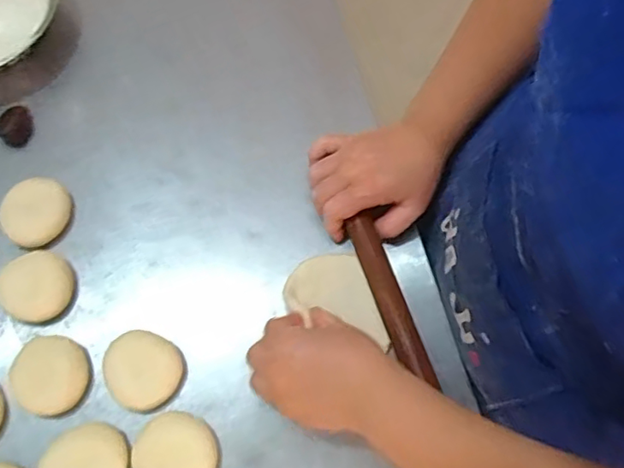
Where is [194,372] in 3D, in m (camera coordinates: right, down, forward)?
(-0.105, 0.123, 0.520)

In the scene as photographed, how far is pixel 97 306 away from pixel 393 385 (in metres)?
0.290

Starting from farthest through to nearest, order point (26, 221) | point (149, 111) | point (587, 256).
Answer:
point (149, 111) → point (26, 221) → point (587, 256)

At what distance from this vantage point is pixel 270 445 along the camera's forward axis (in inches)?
19.98

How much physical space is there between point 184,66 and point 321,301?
31.4 centimetres

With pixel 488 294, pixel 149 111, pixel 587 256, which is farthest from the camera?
pixel 149 111

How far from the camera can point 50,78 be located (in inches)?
24.16

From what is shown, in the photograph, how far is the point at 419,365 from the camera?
0.508 meters

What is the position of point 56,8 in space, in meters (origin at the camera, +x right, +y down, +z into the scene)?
(-0.279, -0.247, 0.610)

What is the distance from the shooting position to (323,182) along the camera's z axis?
543mm

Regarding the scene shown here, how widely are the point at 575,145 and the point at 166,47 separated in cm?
52.2

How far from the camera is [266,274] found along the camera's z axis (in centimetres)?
55.8

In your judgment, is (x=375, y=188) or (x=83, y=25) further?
(x=83, y=25)

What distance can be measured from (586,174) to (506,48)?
263 millimetres

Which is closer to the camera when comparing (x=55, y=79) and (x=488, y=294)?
(x=488, y=294)

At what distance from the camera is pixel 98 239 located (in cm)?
56.2

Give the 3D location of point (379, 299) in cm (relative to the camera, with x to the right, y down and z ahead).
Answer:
(6.2, 6.0, 54.0)

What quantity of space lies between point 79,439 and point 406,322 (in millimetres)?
301

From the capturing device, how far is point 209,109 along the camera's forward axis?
625 mm

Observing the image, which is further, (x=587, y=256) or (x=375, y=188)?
(x=375, y=188)

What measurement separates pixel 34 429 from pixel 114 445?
72 mm

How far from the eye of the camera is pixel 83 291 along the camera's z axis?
545mm

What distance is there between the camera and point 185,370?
521 mm
